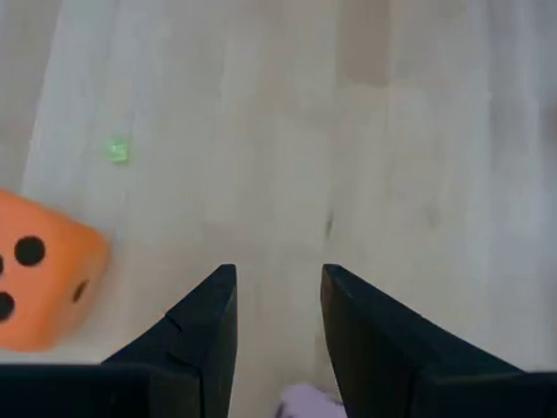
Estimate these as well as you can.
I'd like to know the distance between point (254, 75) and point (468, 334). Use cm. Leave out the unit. 26.9
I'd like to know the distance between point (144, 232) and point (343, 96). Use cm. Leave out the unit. 19.8
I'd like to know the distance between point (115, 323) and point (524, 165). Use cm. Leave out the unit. 36.2
